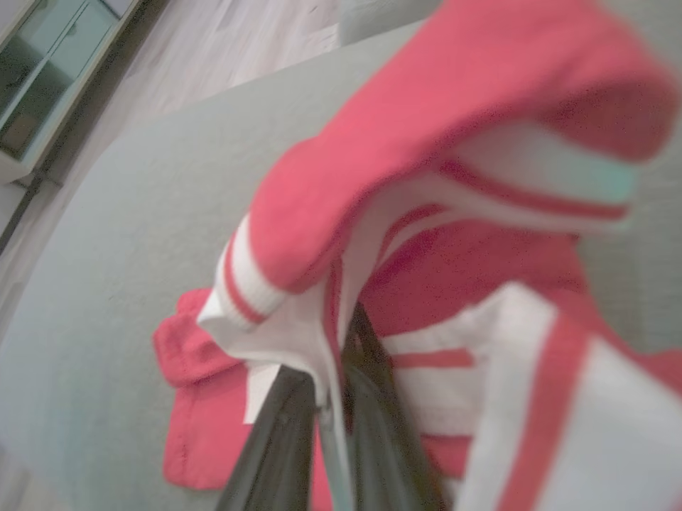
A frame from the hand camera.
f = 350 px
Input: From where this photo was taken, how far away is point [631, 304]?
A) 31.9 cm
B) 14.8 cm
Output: B)
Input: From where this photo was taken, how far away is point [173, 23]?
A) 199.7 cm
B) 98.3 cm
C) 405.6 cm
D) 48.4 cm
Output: A)
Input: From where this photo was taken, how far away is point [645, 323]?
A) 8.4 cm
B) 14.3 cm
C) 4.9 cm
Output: B)
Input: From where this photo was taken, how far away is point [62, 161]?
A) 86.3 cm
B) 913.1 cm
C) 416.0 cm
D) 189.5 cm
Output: D)
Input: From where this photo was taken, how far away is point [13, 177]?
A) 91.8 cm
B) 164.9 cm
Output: B)
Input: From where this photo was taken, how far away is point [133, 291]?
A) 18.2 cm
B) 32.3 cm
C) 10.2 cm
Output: B)
